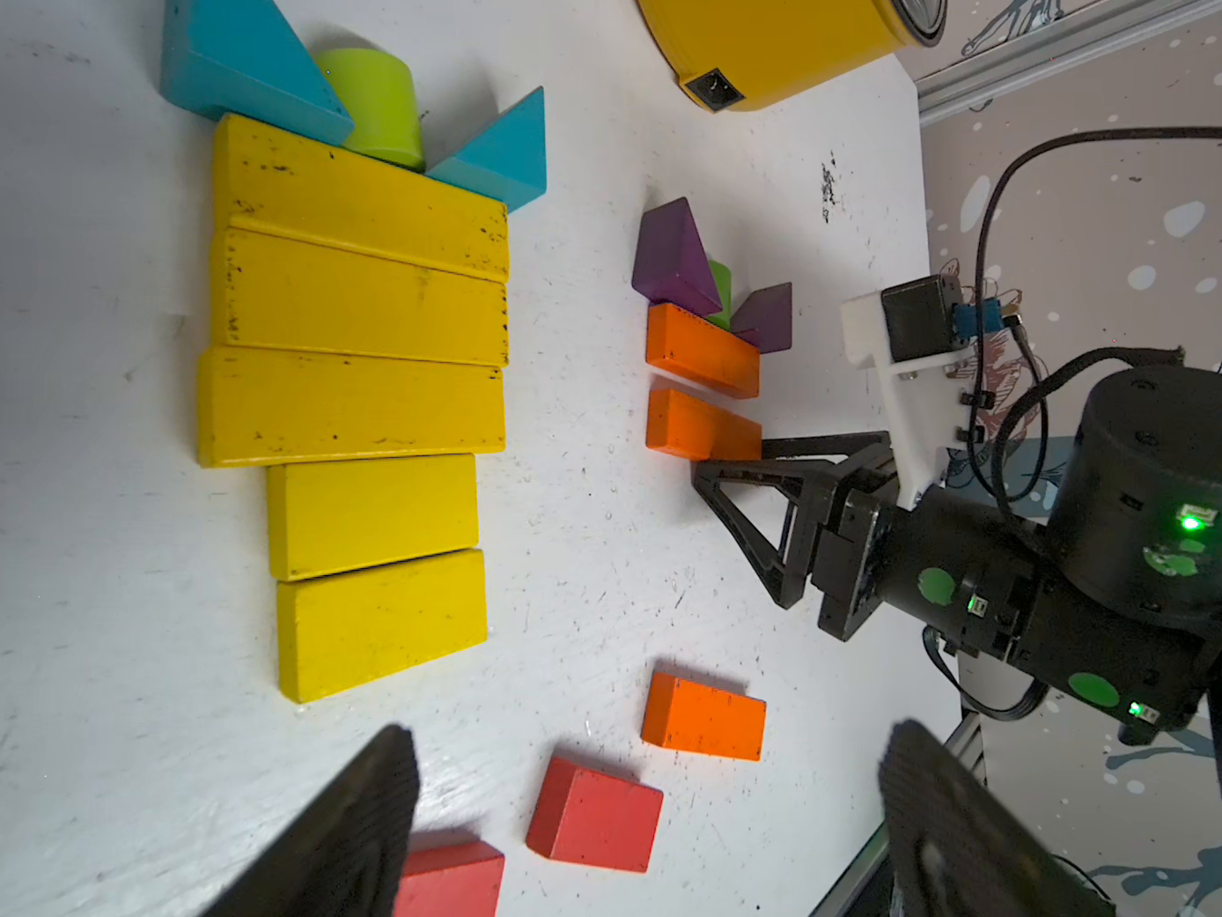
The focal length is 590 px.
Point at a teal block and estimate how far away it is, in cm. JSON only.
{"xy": [237, 62], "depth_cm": 14.9}
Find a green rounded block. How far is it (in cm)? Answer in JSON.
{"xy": [372, 84], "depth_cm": 18.9}
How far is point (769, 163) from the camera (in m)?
0.427
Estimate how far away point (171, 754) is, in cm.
15.1
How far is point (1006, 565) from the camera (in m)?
0.239
